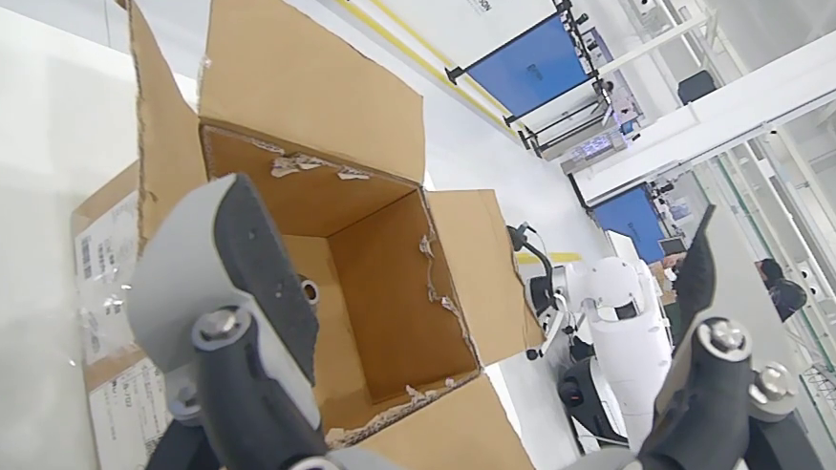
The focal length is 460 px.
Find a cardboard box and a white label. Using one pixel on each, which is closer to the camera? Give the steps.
Cardboard box: at (416, 274), depth ≈ 55.1 cm
White label: at (105, 250), depth ≈ 32.6 cm
Compare the depths: 32.6 < 55.1
Closer to the camera: white label
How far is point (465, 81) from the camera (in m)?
3.986
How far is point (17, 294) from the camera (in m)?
0.303
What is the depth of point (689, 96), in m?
6.419
